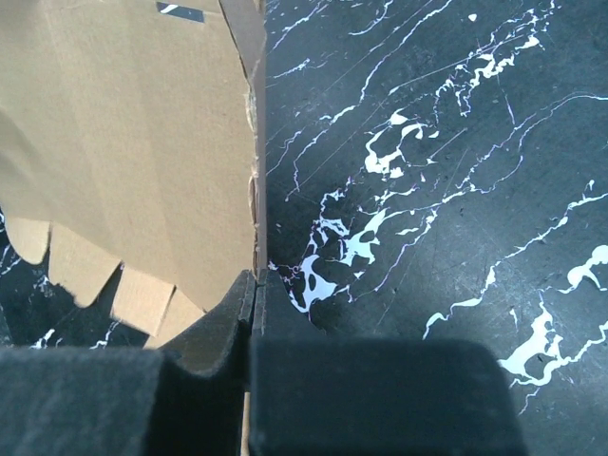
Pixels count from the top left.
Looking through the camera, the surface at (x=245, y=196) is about one hundred seventy-two millimetres away.
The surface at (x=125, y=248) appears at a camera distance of two hundred sixty-two millimetres.
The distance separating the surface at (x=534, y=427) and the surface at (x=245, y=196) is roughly one hundred seventy-six millimetres.
